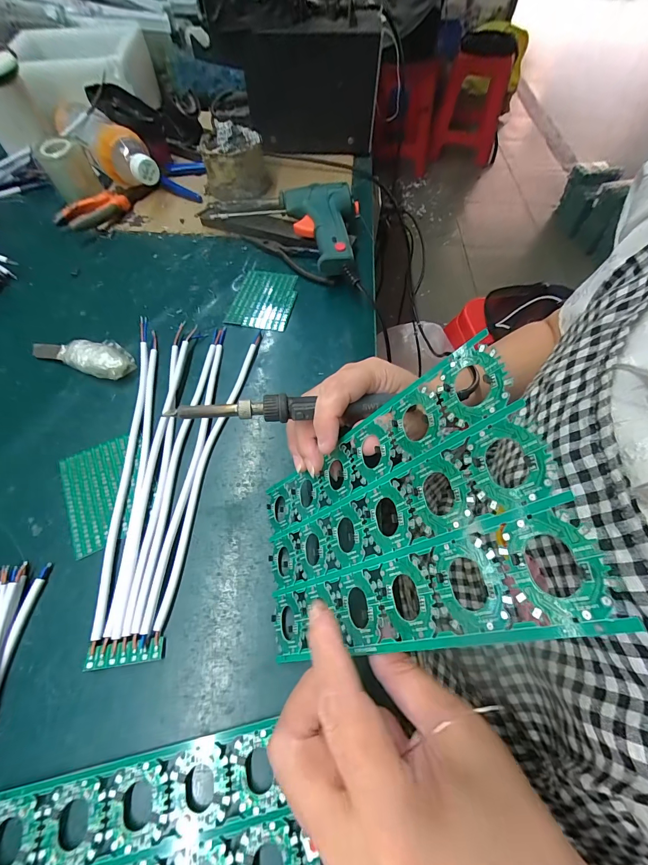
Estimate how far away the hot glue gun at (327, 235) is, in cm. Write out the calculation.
Opposite edges: (330, 183), (330, 279)
Physical size ≈ 11.4 cm
Size in the image = 279 - 183 = 96 px
Focal length ≈ 350 px
Depth = focal length × physical size / size in the image = 350 × 11.4 / 96 = 41.6 cm
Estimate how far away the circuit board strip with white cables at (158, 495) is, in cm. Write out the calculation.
Opposite edges: (191, 334), (101, 668)
Physical size ≈ 30.0 cm
Size in the image = √((191 - 101)² + (668 - 334)²) = 346 px
Depth = focal length × physical size / size in the image = 350 × 30.0 / 346 = 30.3 cm
